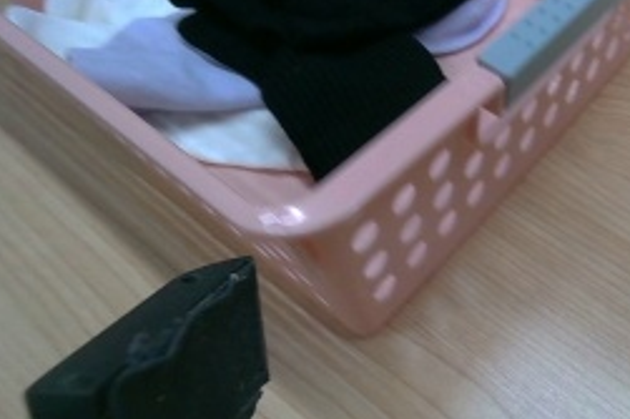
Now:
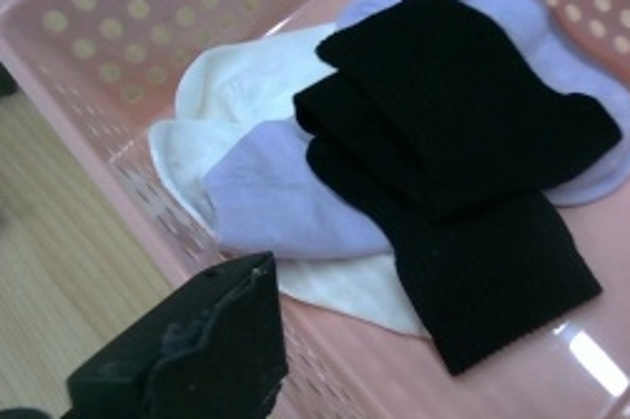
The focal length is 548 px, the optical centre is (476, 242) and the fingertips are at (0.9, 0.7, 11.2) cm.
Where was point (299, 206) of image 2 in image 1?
[165, 62]
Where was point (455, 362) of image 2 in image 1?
[320, 168]
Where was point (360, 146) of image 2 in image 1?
[225, 3]
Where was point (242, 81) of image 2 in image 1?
out of view
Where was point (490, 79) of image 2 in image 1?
out of view
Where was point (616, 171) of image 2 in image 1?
[480, 22]
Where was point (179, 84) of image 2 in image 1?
out of view
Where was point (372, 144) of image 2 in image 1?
[238, 1]
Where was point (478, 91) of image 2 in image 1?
out of view
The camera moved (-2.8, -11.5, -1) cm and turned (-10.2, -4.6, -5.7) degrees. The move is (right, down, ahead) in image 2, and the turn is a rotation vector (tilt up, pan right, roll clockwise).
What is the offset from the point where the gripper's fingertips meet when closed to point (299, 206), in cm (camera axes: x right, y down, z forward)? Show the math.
Same point in image 1: (165, 62)
Lens distortion: small
Corrected for the turn = (165, 62) rotated by (10.2, 4.6, 5.7) degrees = (223, -74)
Disparity in y = -74 - 206 = -280 px
Pixels from centre = -74 - 242 = -316 px
Depth = (focal length * move down - pixels from centre * move ahead) / disparity = (548 * (-11.5) - (-316) * (-1)) / (-280) = (-6302 - 316) / (-280) = -6618 / (-280) = 23.6 cm
Right of the camera = (x - centre x) * depth / focal length = (299 - 476) * 23.6 / 548 = -7.6 cm
Down from the camera = (y - centre y) * depth / focal length = (206 - 242) * 23.6 / 548 = -1.6 cm
From the fingertips = (right, down, depth) - fingertips = (-7.6, -1.6, 23.6) - (0.9, 0.7, 11.2) = (-8.5, -2.3, 12.4) cm
Would the fingertips close on that exact spot? no
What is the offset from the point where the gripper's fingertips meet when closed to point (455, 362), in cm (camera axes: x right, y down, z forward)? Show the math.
Same point in image 1: (320, 168)
Lens distortion: small
Corrected for the turn = (320, 168) rotated by (10.2, 4.6, 5.7) degrees = (374, 54)
Disparity in y = 54 - 362 = -308 px
Pixels from centre = 54 - 242 = -188 px
Depth = (focal length * move down - pixels from centre * move ahead) / disparity = (548 * (-11.5) - (-188) * (-1)) / (-308) = (-6302 - 188) / (-308) = -6490 / (-308) = 21.1 cm
Right of the camera = (x - centre x) * depth / focal length = (455 - 476) * 21.1 / 548 = -0.8 cm
Down from the camera = (y - centre y) * depth / focal length = (362 - 242) * 21.1 / 548 = 4.6 cm
From the fingertips = (right, down, depth) - fingertips = (-0.8, 4.6, 21.1) - (0.9, 0.7, 11.2) = (-1.7, 3.9, 9.9) cm
Would the fingertips close on that exact spot? no
